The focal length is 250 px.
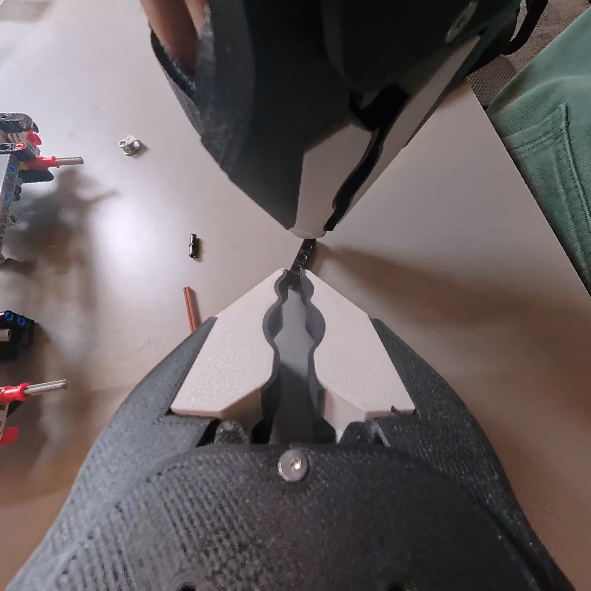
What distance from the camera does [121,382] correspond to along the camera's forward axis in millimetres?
145

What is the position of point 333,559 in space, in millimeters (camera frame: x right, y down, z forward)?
(6, 42, 39)

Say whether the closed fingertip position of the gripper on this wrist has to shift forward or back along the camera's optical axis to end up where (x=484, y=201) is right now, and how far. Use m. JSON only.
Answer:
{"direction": "forward", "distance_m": 0.022}

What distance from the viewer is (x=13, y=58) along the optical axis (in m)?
0.24

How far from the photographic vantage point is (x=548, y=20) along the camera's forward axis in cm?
141.2

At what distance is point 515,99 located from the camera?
22.2 centimetres

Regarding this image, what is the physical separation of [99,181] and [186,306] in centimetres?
13.1

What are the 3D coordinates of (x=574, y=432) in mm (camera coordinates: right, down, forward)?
(144, 71, 128)

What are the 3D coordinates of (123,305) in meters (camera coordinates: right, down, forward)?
(-0.111, 0.006, 0.160)

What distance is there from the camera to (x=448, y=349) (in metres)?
0.14

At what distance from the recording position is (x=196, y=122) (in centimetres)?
6.7

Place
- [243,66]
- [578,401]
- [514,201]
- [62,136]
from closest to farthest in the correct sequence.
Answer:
[243,66] < [578,401] < [514,201] < [62,136]

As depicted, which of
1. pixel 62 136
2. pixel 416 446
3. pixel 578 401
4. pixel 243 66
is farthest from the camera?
pixel 62 136

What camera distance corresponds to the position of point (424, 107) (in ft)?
0.27

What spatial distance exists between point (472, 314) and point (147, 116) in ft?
0.96

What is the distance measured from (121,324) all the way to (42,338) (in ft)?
0.16

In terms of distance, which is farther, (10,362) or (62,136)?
(62,136)

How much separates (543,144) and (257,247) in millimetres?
233

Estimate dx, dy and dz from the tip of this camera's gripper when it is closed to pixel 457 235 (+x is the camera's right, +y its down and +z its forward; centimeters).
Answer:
(10.9, -2.6, 1.4)

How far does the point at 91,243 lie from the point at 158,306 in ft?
0.24

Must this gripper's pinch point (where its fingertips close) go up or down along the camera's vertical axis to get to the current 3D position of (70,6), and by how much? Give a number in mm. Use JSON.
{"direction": "up", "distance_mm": 299}

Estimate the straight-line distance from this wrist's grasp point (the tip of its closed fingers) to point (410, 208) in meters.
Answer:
0.10

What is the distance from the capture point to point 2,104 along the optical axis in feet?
0.73

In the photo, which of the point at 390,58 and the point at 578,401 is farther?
the point at 578,401

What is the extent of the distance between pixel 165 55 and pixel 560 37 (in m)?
0.33

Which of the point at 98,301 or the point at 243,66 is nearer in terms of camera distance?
the point at 243,66

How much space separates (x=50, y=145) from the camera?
20.6 centimetres
